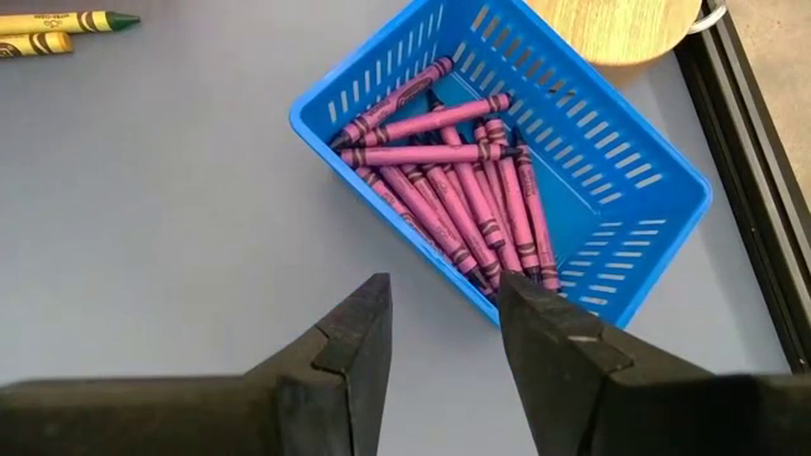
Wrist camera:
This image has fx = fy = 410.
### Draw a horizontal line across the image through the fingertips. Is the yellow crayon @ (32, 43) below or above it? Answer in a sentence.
The yellow crayon @ (32, 43) appears above the fingertips in the image.

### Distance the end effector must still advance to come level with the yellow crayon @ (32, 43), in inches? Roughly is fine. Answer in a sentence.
Projected onto the approach axis, the distance from the fingertips to the yellow crayon @ (32, 43) comes to 4 in.

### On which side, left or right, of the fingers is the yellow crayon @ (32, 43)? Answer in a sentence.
In this image, the yellow crayon @ (32, 43) sits on the gripper's left.

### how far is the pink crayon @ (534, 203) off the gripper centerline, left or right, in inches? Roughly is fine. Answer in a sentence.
To be in line with the pink crayon @ (534, 203), the fingertips should slide 2 in to the right.

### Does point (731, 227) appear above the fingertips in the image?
Yes.

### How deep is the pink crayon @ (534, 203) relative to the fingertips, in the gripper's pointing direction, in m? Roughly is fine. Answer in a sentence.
The forward offset of the pink crayon @ (534, 203) from the gripper's fingertips along the approach axis is 0.10 m.

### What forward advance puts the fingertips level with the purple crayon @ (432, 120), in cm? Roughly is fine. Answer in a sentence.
Along where the gripper points, the separation between its tips and the purple crayon @ (432, 120) is 11 cm.

